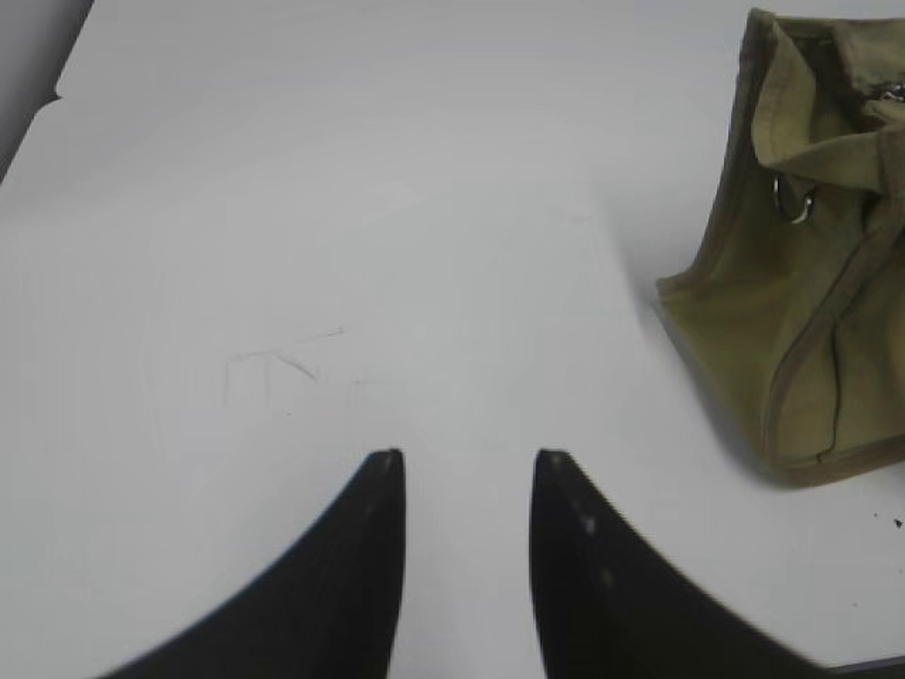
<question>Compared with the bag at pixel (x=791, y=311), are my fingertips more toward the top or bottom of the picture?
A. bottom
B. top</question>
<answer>A</answer>
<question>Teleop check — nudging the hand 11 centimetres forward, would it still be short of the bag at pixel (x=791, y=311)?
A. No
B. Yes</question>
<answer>B</answer>
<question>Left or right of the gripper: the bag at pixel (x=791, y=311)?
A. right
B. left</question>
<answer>A</answer>
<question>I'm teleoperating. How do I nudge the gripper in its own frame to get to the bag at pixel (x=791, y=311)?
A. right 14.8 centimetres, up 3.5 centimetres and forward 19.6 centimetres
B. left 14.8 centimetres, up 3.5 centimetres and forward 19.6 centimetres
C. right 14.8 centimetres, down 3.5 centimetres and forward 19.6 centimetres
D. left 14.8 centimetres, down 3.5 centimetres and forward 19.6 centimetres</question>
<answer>C</answer>
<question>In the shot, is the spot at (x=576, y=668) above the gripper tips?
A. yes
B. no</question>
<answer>B</answer>
